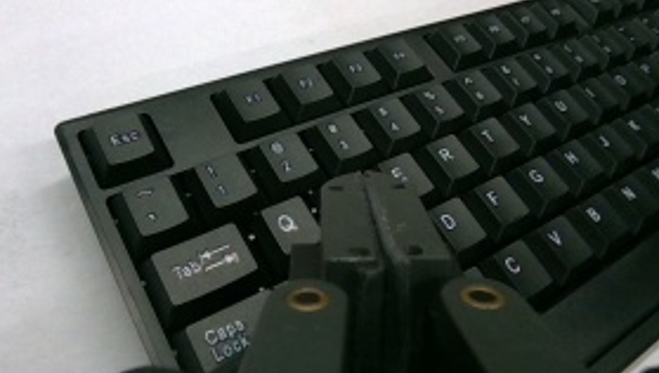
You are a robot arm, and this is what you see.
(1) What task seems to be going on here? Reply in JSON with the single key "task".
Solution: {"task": "pressing a key on a keyboard with the gripper"}
(2) Does the keyboard at (553,107) lie beyond 29 cm of the camera? (yes/no)
Solution: no
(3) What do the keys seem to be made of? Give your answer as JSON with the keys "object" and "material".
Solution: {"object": "keys", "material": "plastic"}
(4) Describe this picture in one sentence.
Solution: A dark gripper with its jaws together is held over a black computer keyboard with white lettering, which rests on a pale surface.
(5) Say the depth of the spot at pixel (343,128).
Solution: 15.2 cm
(6) quick q: the spot at pixel (464,289) under 3 cm from the cam? (yes/no)
Solution: no
